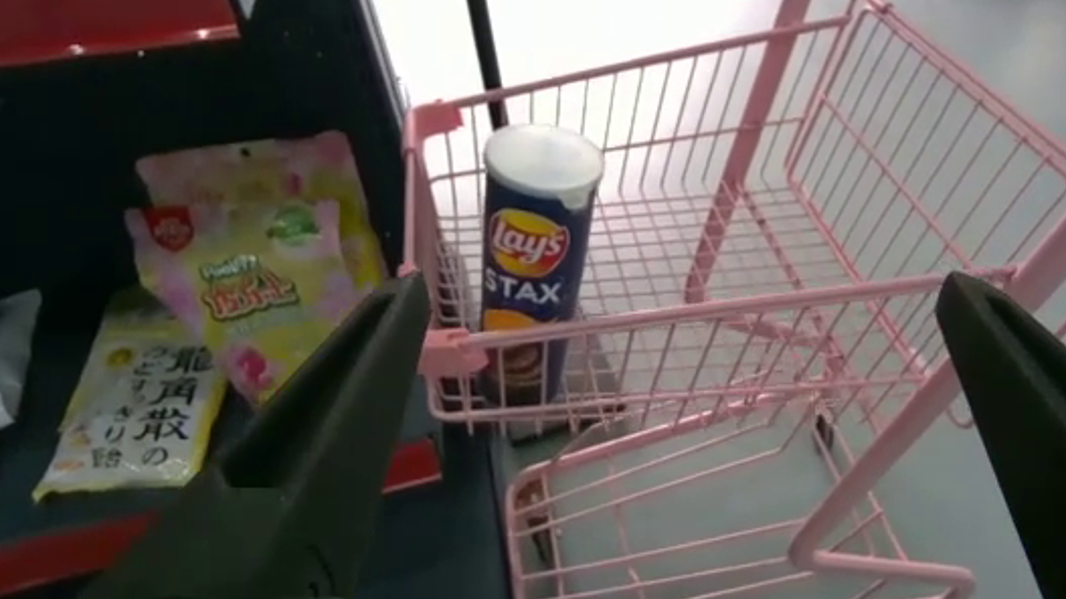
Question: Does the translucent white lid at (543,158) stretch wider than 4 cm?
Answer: Yes

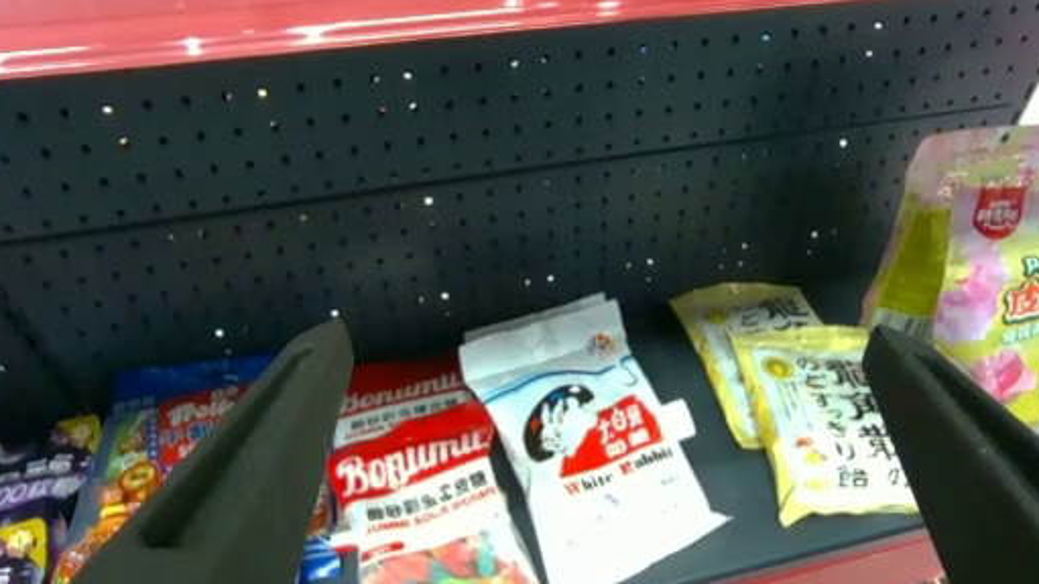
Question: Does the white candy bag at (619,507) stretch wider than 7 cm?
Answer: Yes

